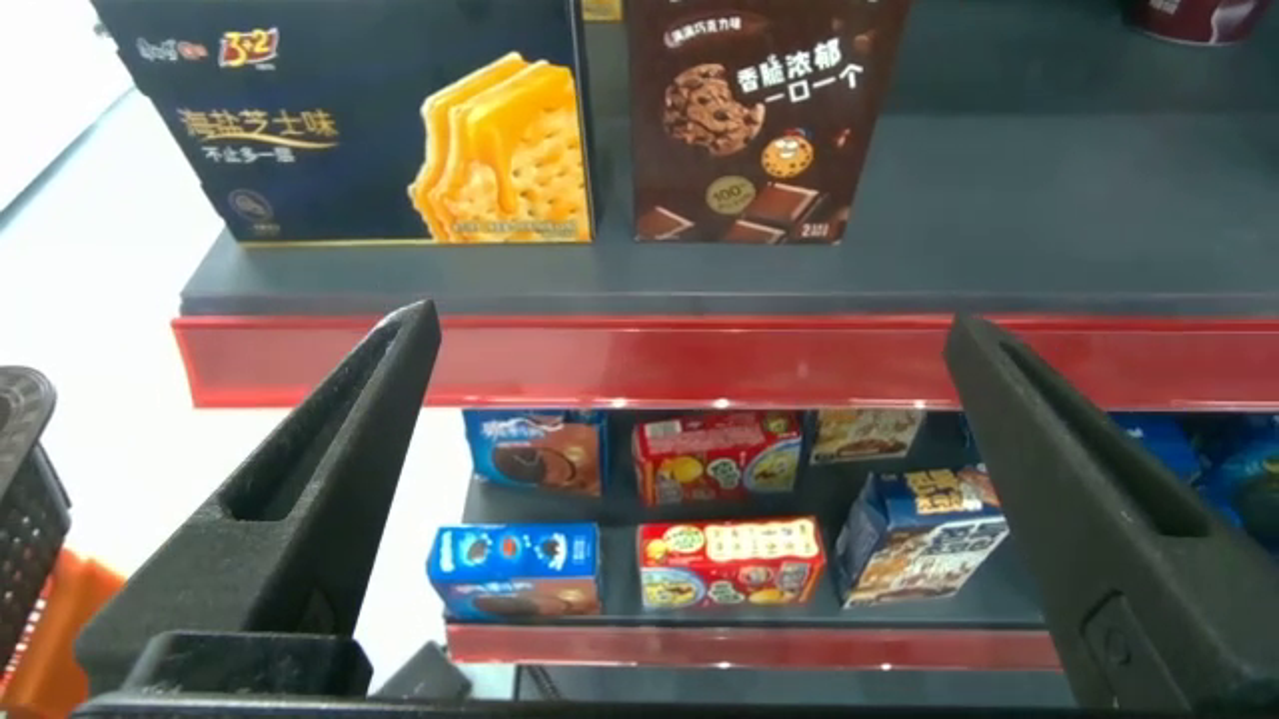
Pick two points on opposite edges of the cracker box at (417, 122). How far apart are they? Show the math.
Actual size ≈ 16.9 cm
Opposite edges: (166, 122), (588, 122)
Size in pixels = 588 − 166 = 422 px
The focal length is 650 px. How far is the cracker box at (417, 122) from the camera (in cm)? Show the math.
Distance from the camera = focal length × actual size / size in pixels = 650 × 16.9 / 422 = 26.0 cm
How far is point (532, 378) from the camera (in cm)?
28.6
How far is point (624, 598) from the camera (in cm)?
59.8
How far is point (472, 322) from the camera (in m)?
0.27
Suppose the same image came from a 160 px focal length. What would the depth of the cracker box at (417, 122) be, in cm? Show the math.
Distance from the camera = focal length × actual size / size in pixels = 160 × 16.9 / 422 = 6.4 cm
